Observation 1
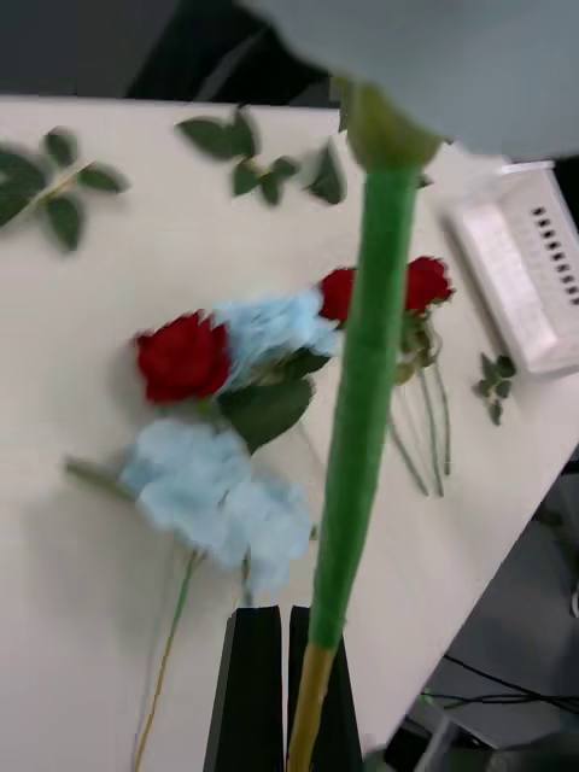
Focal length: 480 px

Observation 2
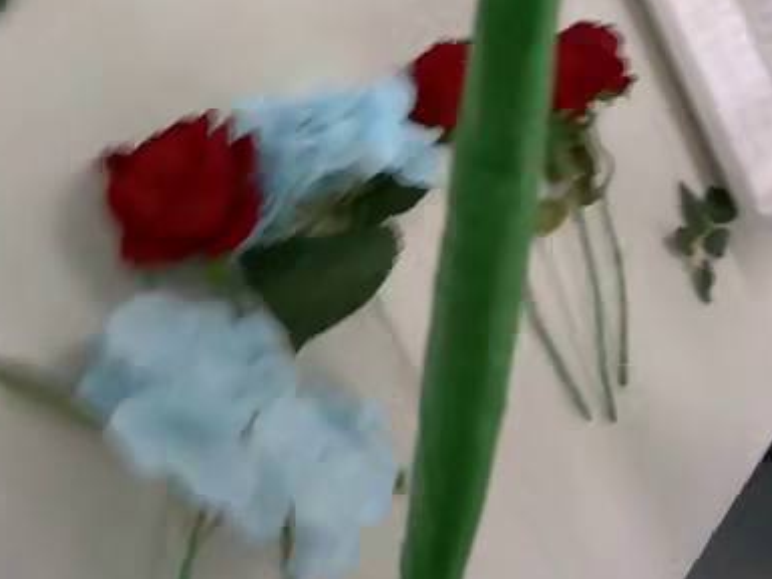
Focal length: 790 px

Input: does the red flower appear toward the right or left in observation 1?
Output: right
